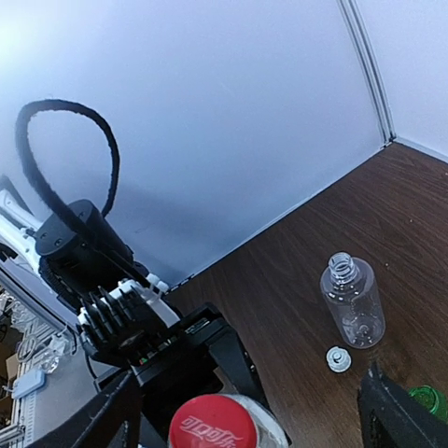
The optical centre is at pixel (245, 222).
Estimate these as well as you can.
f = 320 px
Provide the 3D position vector of the green bottle in the camera's frame, axes x right, y down, z forward, in mm.
Answer:
(155, 150, 205)
